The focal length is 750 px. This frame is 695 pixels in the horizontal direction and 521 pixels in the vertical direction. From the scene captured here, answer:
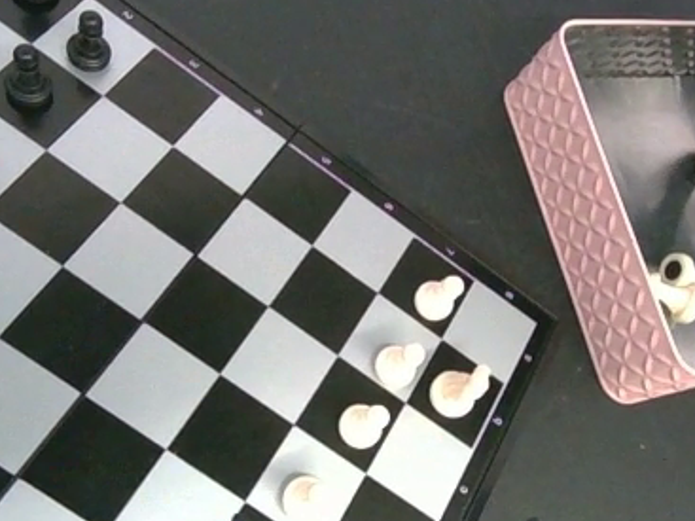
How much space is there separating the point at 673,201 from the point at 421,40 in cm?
15.5

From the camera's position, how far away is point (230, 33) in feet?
1.100

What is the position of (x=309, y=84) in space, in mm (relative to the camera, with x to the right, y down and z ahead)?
(-16, -78, 339)

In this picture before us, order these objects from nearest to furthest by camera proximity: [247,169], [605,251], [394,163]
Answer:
[247,169] < [605,251] < [394,163]

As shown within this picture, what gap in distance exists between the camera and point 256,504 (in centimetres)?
24.6

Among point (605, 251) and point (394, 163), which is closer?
point (605, 251)

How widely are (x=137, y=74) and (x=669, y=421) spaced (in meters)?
0.275

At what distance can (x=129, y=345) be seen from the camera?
25.4 cm

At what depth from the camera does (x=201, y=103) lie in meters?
0.300

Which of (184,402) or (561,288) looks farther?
(561,288)

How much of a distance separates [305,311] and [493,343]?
0.079 m

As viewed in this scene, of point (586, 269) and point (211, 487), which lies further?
point (586, 269)

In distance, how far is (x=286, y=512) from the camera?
0.246m

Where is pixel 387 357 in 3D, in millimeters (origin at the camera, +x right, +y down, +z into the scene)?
(15, 36, 276)

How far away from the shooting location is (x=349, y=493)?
258 mm

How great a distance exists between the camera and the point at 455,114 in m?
0.360

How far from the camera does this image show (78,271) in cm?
25.8

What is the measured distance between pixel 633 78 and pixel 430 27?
12.0cm

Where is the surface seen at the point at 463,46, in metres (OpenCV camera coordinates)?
(0.058, -0.107, 0.379)

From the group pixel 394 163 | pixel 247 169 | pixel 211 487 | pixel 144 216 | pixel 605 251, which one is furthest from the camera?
pixel 394 163

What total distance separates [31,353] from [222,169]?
97mm

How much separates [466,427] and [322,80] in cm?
16.7

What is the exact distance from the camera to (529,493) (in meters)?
0.297
